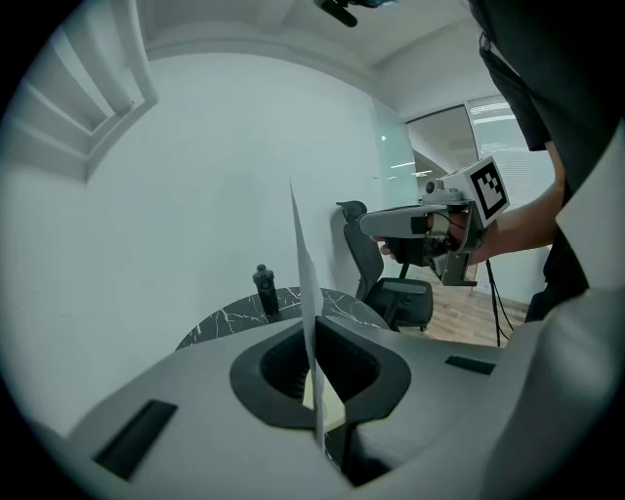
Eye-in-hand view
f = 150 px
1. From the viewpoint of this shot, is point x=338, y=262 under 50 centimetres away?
No
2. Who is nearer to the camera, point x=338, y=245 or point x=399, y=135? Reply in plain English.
Point x=338, y=245 is closer.
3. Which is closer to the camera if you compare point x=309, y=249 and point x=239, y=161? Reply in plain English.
The nearer one is point x=239, y=161.
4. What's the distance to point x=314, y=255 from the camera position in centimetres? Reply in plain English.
Roughly 115.6 centimetres.
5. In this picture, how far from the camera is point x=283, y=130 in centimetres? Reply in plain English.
Close to 92.2 centimetres.
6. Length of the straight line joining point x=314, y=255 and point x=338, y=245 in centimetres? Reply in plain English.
Roughly 25.0 centimetres.
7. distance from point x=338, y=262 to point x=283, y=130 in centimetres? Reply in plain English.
Somewhere around 116.2 centimetres.
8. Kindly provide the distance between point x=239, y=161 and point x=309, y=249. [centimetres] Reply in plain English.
Close to 78.0 centimetres.
